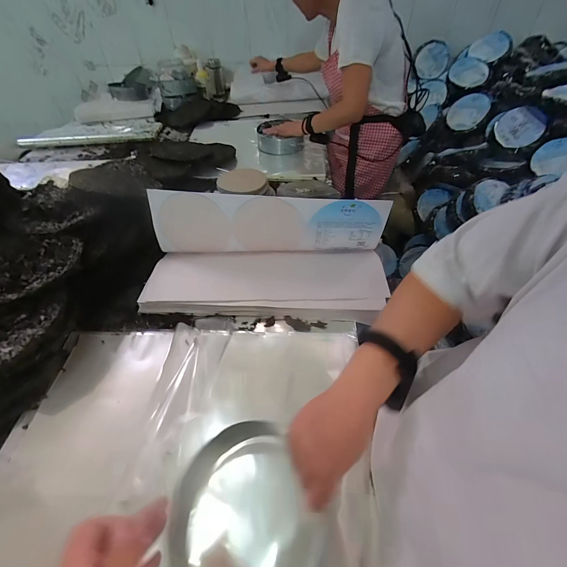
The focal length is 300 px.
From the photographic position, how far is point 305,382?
0.53 metres

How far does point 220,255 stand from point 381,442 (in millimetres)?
500

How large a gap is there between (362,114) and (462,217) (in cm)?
46.5

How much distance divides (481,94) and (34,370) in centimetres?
162.7

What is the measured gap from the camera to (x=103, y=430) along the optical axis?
1.502ft

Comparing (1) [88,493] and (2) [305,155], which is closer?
(1) [88,493]

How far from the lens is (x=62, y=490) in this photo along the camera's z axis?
1.302 ft

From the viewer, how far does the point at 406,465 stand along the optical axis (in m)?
0.31

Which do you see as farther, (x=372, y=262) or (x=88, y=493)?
(x=372, y=262)

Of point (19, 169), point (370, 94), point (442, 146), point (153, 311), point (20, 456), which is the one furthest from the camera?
point (442, 146)

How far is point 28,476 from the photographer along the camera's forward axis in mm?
409

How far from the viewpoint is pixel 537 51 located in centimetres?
133.3

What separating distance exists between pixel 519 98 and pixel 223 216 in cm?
107.1

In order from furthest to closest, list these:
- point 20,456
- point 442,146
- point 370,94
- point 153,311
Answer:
point 442,146 > point 370,94 > point 153,311 > point 20,456

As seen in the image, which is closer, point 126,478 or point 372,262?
point 126,478

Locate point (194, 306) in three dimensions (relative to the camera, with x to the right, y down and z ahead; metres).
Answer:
(-0.180, 0.047, 0.604)

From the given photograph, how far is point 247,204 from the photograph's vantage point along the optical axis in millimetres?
612

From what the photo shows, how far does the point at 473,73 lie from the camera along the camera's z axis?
123.7cm

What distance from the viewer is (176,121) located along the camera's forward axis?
1361 millimetres

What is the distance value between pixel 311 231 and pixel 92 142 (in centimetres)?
116.6

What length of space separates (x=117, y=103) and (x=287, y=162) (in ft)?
3.56

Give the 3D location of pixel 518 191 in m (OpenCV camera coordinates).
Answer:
(0.690, -0.271, 0.878)

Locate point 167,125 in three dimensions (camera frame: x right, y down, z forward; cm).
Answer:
(-53.7, -73.1, 138.2)
